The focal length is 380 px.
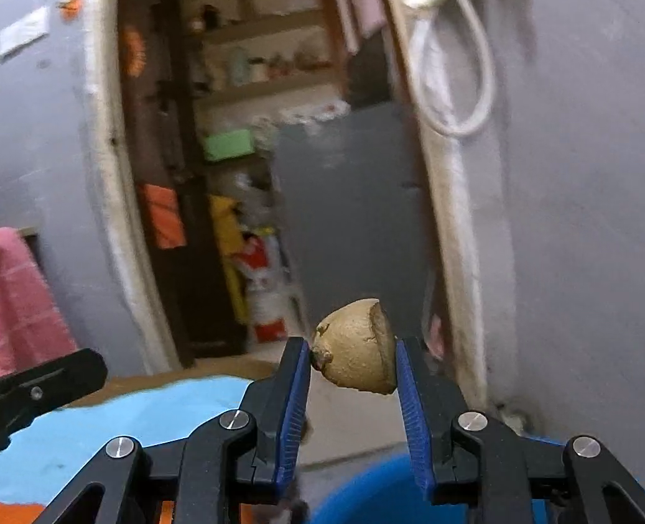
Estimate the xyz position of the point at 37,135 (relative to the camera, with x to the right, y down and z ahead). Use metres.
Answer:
(-0.663, -0.279, 0.662)

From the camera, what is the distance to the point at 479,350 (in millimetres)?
839

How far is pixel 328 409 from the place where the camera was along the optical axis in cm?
113.0

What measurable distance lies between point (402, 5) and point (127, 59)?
674mm

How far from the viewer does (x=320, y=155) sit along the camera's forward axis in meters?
1.09

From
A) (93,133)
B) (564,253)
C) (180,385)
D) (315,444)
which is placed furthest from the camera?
(315,444)

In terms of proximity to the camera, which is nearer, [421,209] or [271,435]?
[271,435]

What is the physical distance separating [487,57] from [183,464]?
2.480 feet

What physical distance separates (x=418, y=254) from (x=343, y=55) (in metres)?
1.27

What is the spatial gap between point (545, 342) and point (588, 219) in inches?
12.45

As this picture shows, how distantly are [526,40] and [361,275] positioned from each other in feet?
2.71

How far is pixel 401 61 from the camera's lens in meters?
0.78

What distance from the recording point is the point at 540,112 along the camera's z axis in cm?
55.4

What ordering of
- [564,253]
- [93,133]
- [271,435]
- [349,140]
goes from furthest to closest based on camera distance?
[349,140], [93,133], [564,253], [271,435]

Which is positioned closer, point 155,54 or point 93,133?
point 93,133

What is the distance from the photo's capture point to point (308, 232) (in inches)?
44.71

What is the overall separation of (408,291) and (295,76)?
4.447 ft

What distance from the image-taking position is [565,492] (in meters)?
0.06

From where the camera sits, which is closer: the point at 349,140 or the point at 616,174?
the point at 616,174

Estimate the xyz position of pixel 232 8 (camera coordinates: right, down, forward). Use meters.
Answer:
(-0.537, -1.428, 1.783)

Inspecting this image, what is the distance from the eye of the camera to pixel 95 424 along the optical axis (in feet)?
0.97

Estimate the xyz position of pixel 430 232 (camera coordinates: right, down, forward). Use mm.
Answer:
(260, -70, 896)

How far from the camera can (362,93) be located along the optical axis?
1.35m
